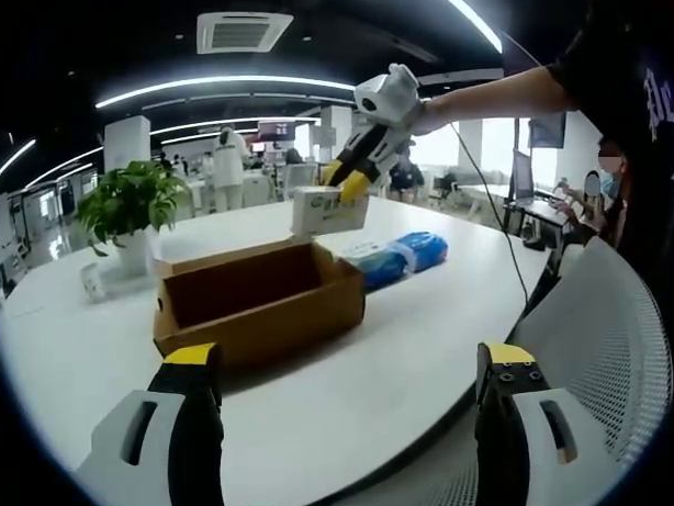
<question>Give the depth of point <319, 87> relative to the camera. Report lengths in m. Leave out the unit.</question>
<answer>4.638</answer>
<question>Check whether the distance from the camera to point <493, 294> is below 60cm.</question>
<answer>yes</answer>
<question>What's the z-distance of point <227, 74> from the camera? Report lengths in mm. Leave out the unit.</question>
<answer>2940</answer>
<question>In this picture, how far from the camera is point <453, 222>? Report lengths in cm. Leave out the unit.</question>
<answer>87.4</answer>
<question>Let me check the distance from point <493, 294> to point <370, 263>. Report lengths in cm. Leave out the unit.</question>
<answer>27.2</answer>
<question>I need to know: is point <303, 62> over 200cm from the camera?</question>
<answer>yes</answer>
